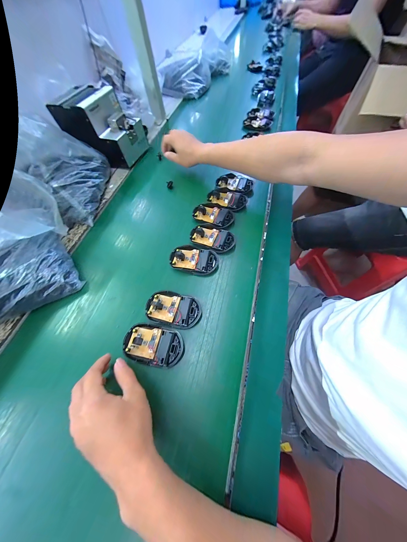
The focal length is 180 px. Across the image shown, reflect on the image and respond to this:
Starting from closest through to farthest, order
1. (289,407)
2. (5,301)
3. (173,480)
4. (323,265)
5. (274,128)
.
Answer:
1. (173,480)
2. (5,301)
3. (289,407)
4. (274,128)
5. (323,265)

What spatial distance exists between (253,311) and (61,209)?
481 mm

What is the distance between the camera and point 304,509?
37.2cm

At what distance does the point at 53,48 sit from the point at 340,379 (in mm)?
1251

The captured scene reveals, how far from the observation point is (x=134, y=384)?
0.224m

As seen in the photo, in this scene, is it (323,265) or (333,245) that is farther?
(323,265)

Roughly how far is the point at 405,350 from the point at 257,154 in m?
0.356

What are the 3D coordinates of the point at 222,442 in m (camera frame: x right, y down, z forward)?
(0.025, 0.227, 0.233)

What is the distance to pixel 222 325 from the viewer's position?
0.298 metres

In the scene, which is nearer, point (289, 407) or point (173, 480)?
point (173, 480)

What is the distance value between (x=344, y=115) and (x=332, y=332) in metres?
1.198

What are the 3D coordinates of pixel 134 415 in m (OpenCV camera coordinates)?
(-0.077, 0.162, 0.198)

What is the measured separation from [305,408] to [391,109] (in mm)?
973

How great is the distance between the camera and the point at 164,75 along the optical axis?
749 mm

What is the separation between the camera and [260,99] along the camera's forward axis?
659mm

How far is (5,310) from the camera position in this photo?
0.300 meters

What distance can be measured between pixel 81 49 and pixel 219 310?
1.039 m

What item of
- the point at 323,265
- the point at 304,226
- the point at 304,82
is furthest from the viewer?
the point at 304,82

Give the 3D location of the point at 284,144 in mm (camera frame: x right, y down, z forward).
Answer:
(136, -215, 299)

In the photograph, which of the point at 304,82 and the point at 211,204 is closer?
the point at 211,204

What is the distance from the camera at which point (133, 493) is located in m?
0.157

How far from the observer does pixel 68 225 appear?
42.8 centimetres

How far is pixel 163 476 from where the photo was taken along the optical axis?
0.558ft
